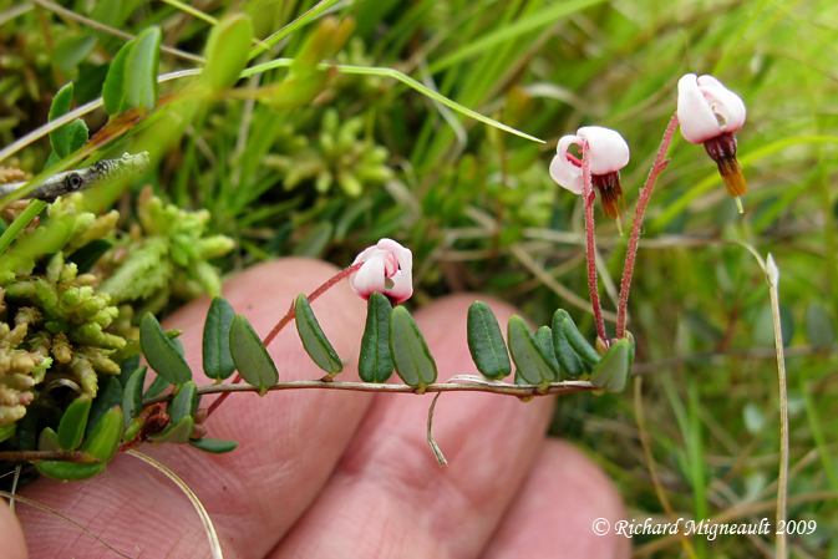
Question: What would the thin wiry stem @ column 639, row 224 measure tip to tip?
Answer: 2.2 cm

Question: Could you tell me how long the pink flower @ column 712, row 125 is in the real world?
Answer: 1.2 cm

